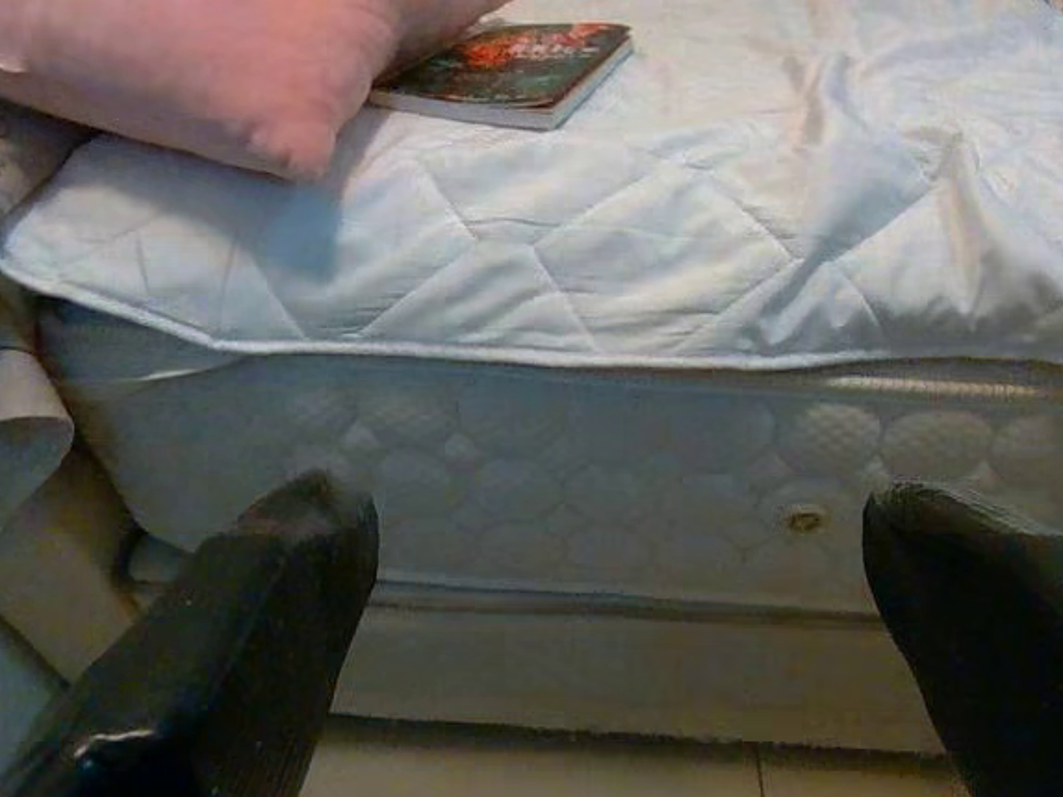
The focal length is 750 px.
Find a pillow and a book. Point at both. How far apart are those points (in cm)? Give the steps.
Pillow: pixel (253, 84), depth ≈ 42.8 cm
Book: pixel (512, 75), depth ≈ 57.4 cm
Difference across the image ≈ 15.8 cm
Depth difference = 57.4 - 42.8 = 14.6 cm
Straight-line distance = √(difference across the image² + depth difference²) = √(15.8² + 14.6²) = 21.5 cm
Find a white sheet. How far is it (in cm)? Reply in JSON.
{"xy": [809, 184], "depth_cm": 48.1}
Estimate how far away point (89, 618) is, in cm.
67.4
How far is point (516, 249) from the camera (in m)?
0.47
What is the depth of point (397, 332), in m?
0.47
